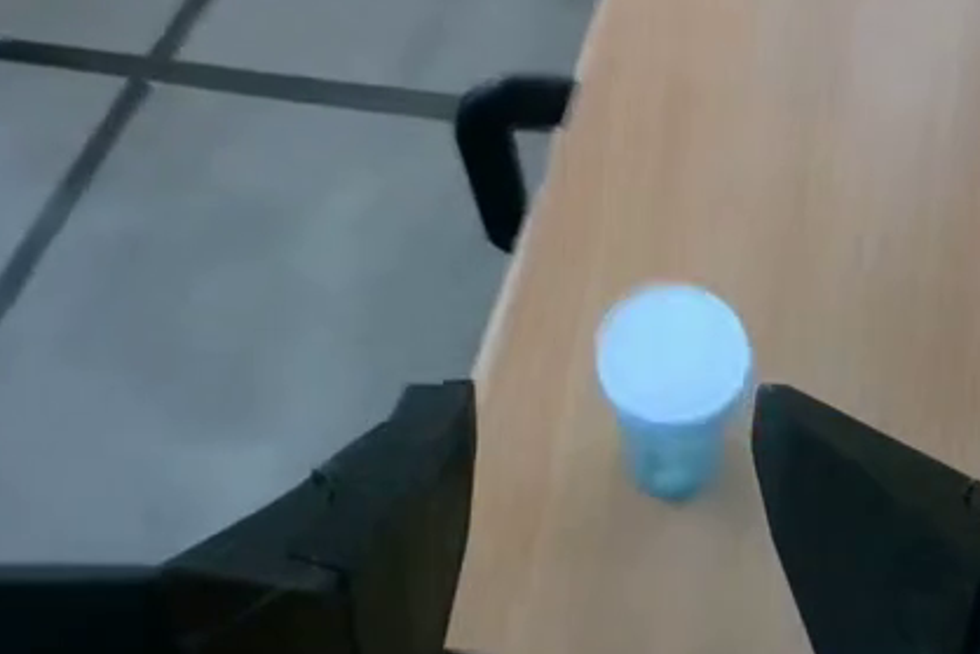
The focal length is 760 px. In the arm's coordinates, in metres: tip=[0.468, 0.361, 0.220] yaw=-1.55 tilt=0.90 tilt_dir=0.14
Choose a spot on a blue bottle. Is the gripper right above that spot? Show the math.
Blue bottle: at (671, 387)
Spot straight below the gripper: (661, 547)
Gap right in the image ≈ 0.006 m
Gap up in the image ≈ 0.012 m
Image right, in the arm's axes = (cos(yaw), sin(yaw)) = (cos(-1.55), sin(-1.55)) = (0.021, -1.000)
Image up, in the arm's axes = (-sin(yaw), cos(yaw)) = (1.000, 0.021)
Move = gap right * image right + gap up * image up = 0.006 * (0.021, -1.000) + 0.012 * (1.000, 0.021) = (0.012, -0.006) m
New position = tip + move = (0.468, 0.361) + (0.012, -0.006) = (0.480, 0.355) m
Length of the move = sqrt(0.012^2 + (-0.006)^2) = 0.013 m
Lined up (within 0.02 m)? 0.013 < 0.02, so yes
